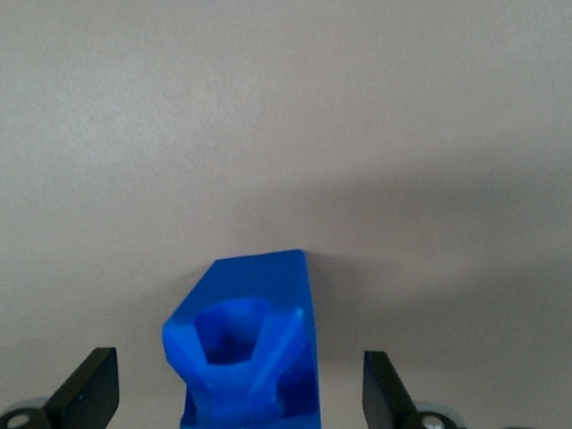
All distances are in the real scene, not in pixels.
Question: What's the spatial distance between point (139, 57) and point (400, 311)? Round it.
Answer: about 0.17 m

Question: Along the camera's viewing axis, how much farther is point (562, 92) than point (452, 425)? Round it.
Answer: about 0.10 m

Question: Depth to point (523, 309), please. Round it.
Answer: about 0.21 m

Question: What's the range from the camera to point (139, 57)? Round it.
Answer: about 0.20 m

Question: how far away is point (569, 375) from point (452, 425)
Round it.
Answer: about 0.15 m

Question: I want to know how far point (443, 137) is from point (523, 309). Round it.
Answer: about 0.09 m

Question: How much distance separates the camera from point (443, 137)? Round it.
Answer: about 0.20 m

Question: How far from the camera would you say point (569, 375) is? Round it.
Answer: about 0.21 m

